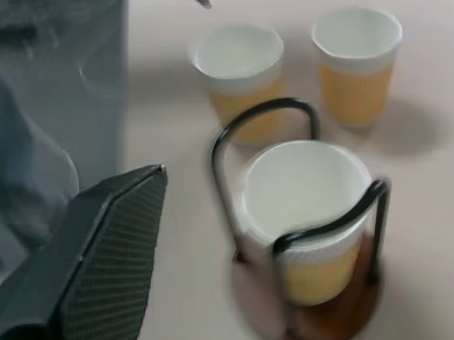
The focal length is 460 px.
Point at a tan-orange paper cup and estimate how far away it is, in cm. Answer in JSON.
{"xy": [357, 38], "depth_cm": 37.0}
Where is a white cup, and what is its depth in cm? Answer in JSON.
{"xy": [300, 183], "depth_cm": 24.4}
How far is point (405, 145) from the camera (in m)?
0.38
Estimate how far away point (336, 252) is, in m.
0.23
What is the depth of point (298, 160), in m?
0.25
